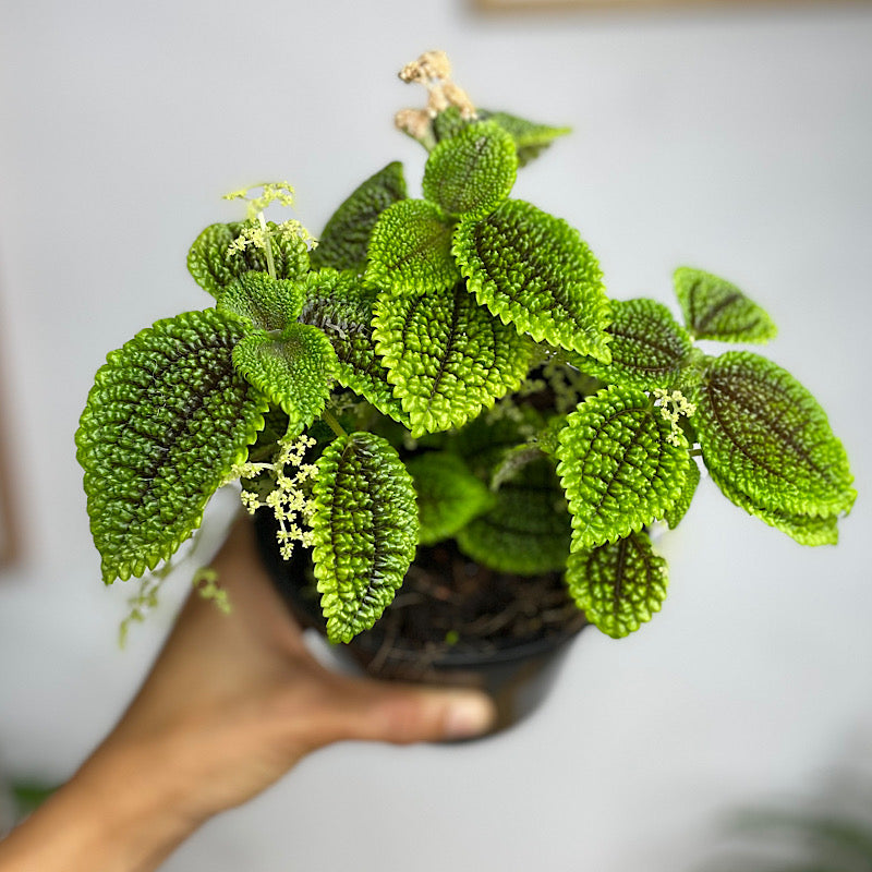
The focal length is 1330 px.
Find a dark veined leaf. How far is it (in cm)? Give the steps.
Position in the image: (162, 436)
Opposite edges: (108, 582), (210, 310)
Apparent span = √((210 - 108)² + (582 - 310)²) = 290 px
Physical span ≈ 8.4 cm
Distance = focal length × physical span / apparent span = 1330 × 8.4 / 290 = 38.5 cm
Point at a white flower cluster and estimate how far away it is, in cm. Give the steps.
Position in the image: (673, 410)
Opposite edges: (665, 388), (680, 444)
Apparent span = √((680 - 665)² + (444 - 388)²) = 58 px
Physical span ≈ 1.8 cm
Distance = focal length × physical span / apparent span = 1330 × 1.8 / 58 = 41.3 cm
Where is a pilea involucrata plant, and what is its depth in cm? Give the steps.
Position in the image: (447, 390)
Opposite edges: (98, 374), (823, 412)
Apparent span = √((823 - 98)² + (412 - 374)²) = 726 px
Physical span ≈ 21.9 cm
Distance = focal length × physical span / apparent span = 1330 × 21.9 / 726 = 40.1 cm
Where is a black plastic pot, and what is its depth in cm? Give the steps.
Position in the image: (412, 661)
Opposite edges: (262, 556), (546, 690)
Apparent span = √((546 - 262)² + (690 - 556)²) = 314 px
Physical span ≈ 12.2 cm
Distance = focal length × physical span / apparent span = 1330 × 12.2 / 314 = 51.7 cm
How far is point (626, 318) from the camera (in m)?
0.422
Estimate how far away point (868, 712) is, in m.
0.694
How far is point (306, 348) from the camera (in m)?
0.386
